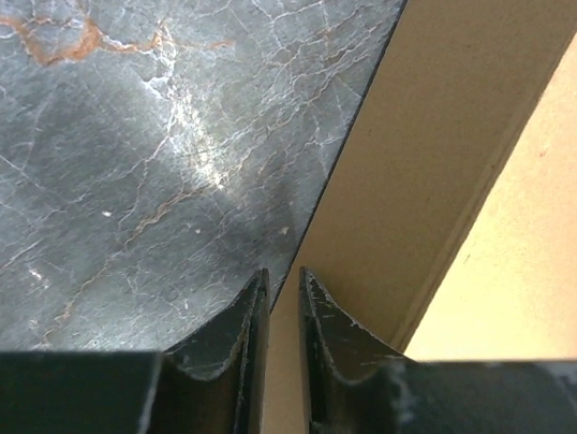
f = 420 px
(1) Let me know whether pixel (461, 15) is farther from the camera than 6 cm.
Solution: Yes.
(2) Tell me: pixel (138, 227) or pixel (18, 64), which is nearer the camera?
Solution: pixel (18, 64)
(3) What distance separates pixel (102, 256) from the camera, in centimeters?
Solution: 12.5
